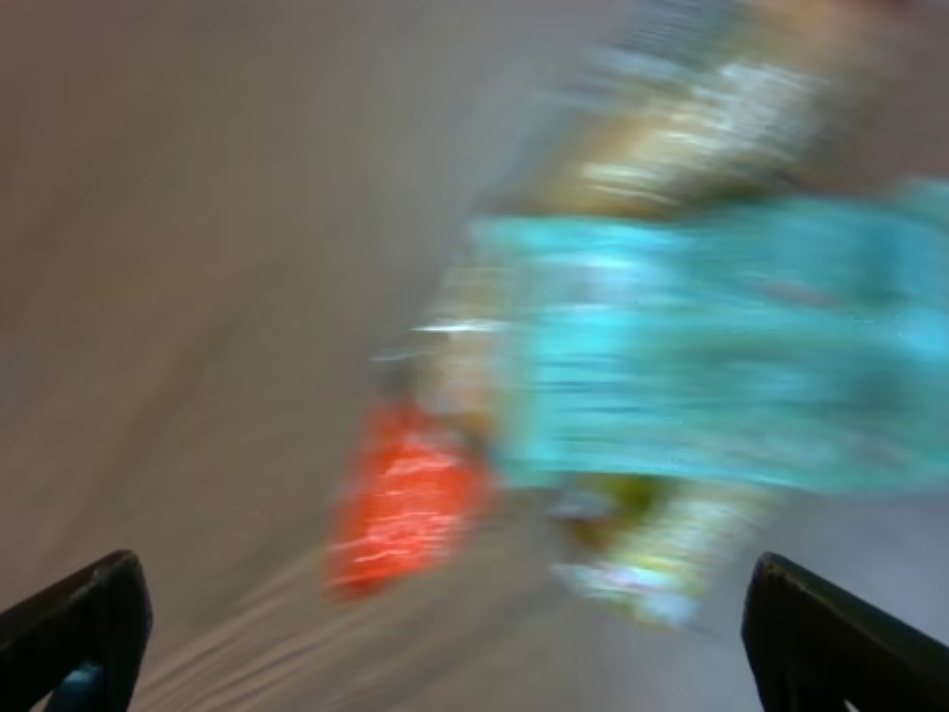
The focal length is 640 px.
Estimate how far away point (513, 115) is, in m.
0.246
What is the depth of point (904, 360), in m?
0.221
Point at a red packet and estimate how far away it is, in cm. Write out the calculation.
Position in the image: (416, 497)
Edges: (391, 580), (436, 424)
Span in pixels = sqrt((436 - 391)**2 + (580 - 424)**2) = 162 px
True span ~ 5.8 cm
Distance from the camera = focal length * true span / span in pixels = 640 * 5.8 / 162 = 22.9 cm
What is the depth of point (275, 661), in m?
0.342
